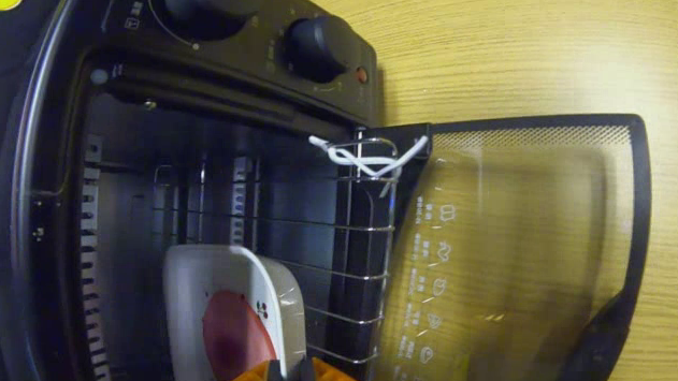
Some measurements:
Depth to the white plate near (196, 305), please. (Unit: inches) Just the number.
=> 7.8
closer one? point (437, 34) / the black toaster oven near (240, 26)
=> black toaster oven near (240, 26)
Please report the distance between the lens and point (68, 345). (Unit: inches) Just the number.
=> 2.9
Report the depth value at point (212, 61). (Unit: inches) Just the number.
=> 4.4
